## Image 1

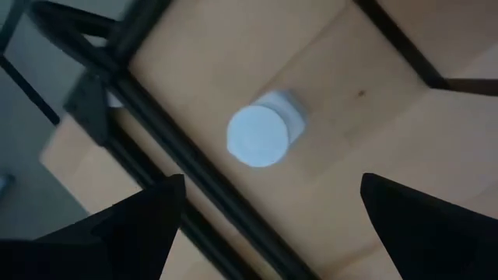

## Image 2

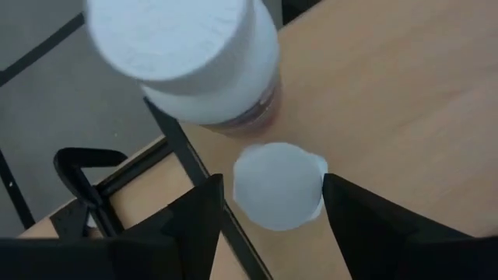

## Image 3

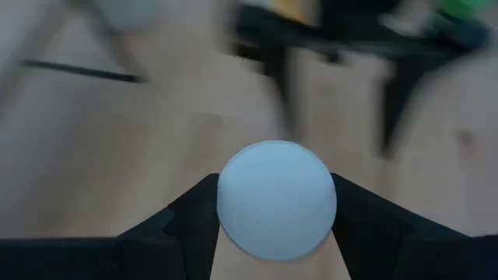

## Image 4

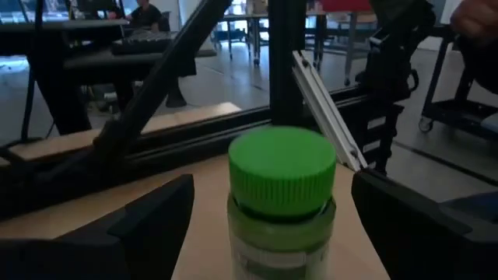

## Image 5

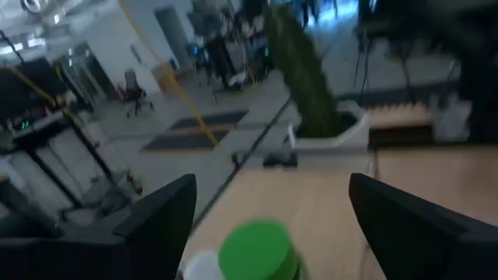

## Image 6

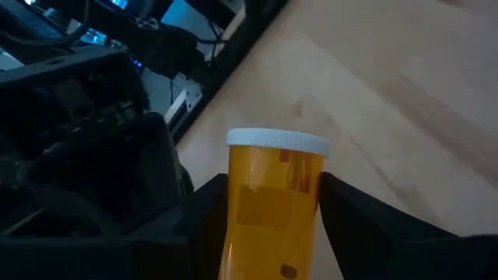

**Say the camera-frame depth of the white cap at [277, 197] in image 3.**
8.9cm

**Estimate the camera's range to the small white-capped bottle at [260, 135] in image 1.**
15.2cm

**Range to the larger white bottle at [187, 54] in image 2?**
7.1cm

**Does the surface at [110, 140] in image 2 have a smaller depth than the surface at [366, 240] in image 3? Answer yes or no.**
no

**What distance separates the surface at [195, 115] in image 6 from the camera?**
51.4cm

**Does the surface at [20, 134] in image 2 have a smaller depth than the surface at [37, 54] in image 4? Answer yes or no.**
no

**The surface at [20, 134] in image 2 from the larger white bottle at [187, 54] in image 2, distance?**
179.5cm

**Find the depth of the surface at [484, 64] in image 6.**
17.6cm

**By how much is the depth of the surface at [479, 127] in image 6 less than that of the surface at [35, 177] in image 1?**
133.5cm

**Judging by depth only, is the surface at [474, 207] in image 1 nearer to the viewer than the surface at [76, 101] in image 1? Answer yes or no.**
yes

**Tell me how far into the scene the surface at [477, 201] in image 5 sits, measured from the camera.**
37.1cm

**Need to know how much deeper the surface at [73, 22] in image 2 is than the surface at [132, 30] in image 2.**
128.5cm

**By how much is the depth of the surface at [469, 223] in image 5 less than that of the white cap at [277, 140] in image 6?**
2.5cm

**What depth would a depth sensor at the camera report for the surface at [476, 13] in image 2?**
17.9cm

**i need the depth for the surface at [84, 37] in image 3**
40.4cm

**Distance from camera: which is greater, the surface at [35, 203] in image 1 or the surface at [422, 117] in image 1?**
the surface at [35, 203] in image 1

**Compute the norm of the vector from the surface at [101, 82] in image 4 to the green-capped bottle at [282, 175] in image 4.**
61.7cm

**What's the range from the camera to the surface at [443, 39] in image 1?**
18.0cm

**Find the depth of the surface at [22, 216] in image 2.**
134.2cm

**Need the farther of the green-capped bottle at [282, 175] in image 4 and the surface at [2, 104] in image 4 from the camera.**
the surface at [2, 104] in image 4

